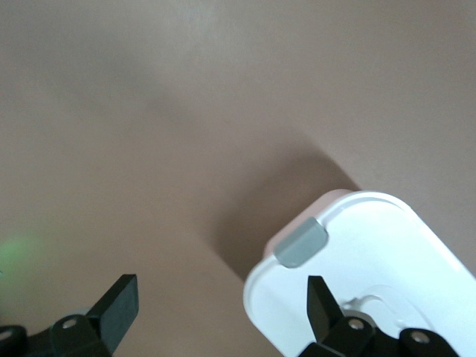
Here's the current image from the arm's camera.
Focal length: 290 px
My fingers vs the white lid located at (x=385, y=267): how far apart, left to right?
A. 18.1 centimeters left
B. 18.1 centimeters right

B

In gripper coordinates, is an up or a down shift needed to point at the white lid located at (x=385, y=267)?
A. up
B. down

B

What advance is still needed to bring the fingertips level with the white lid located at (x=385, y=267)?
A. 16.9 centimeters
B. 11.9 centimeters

A

